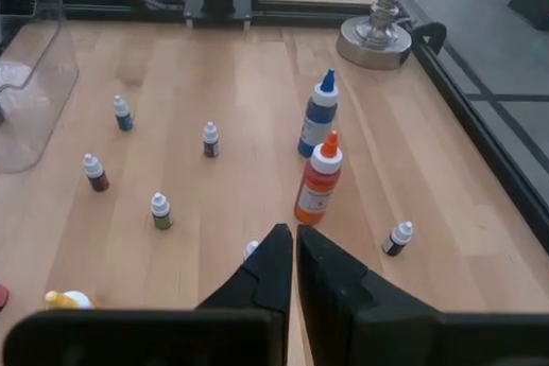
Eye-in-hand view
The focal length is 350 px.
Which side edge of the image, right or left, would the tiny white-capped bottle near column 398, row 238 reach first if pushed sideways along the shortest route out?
Right.
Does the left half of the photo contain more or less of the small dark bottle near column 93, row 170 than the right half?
More.
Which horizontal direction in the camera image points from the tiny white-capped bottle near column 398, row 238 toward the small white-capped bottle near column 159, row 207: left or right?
Left.
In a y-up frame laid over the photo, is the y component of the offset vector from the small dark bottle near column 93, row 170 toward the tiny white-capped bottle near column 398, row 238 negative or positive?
Negative.
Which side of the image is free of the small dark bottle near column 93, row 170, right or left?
Right.
